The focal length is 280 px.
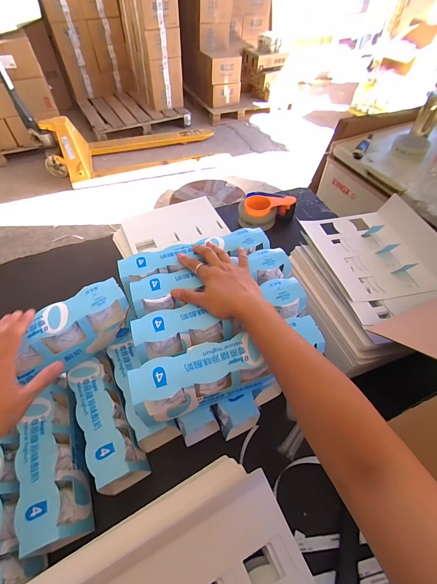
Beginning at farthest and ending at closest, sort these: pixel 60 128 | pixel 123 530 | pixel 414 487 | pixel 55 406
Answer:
pixel 60 128 > pixel 55 406 > pixel 123 530 > pixel 414 487

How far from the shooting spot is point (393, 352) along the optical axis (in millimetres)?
468

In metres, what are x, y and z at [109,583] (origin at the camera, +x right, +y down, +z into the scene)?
(-0.118, 0.315, 0.308)

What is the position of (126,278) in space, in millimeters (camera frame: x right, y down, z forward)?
(-151, -22, 468)

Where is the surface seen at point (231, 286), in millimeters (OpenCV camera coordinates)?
(19, -8, 410)

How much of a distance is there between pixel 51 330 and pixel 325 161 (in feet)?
3.92

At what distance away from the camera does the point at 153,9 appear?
2084 mm

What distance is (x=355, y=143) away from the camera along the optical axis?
3.514ft

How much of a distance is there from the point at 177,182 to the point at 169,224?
5.789 ft

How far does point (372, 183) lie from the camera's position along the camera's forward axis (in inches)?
38.12

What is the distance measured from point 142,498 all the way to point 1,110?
9.026ft

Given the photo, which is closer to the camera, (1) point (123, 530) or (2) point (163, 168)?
(1) point (123, 530)

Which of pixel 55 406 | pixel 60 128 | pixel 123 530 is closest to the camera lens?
pixel 123 530

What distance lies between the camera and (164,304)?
0.44 metres

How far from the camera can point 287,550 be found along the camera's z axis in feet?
1.09

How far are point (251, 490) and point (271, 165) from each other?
87.76 inches

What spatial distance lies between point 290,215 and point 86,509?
788mm

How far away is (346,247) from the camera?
684 mm

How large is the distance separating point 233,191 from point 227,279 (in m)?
0.89

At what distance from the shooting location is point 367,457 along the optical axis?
0.25 metres

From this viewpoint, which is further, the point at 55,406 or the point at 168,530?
the point at 55,406

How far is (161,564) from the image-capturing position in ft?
1.05

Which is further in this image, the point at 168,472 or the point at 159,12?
the point at 159,12
